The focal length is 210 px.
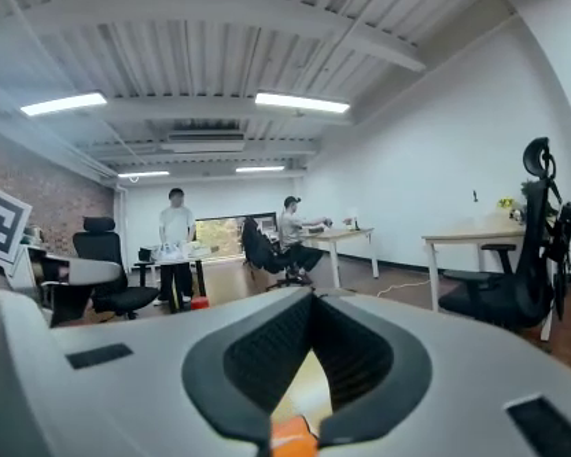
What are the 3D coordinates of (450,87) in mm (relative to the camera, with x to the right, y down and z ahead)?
(1857, -1528, 1566)

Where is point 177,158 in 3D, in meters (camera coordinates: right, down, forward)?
(-2.641, -1.594, 4.632)

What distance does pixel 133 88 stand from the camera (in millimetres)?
2129

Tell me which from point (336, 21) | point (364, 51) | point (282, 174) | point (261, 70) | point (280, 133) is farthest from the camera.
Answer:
point (282, 174)

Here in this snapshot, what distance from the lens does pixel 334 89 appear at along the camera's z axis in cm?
267.1

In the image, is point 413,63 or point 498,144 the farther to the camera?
point 413,63

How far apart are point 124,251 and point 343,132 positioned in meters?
6.203

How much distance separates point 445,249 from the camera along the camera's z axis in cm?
223.8

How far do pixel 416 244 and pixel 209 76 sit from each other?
365.7cm

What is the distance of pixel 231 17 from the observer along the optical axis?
1.116m

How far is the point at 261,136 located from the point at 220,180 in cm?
180.8

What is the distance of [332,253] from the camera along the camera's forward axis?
280.5 cm

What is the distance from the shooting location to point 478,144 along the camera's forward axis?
1.516 meters

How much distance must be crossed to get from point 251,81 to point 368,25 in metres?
1.648

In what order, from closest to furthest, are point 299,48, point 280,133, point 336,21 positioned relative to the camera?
point 336,21, point 299,48, point 280,133

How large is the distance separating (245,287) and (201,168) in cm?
328.2

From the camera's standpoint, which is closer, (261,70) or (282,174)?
(261,70)

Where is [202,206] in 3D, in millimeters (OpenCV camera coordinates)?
(-2183, -527, 5363)

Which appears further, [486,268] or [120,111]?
[120,111]

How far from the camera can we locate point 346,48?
5.899 feet

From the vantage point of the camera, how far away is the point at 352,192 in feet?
12.735

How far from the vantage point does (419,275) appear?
2.605m

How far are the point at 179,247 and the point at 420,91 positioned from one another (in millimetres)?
3476
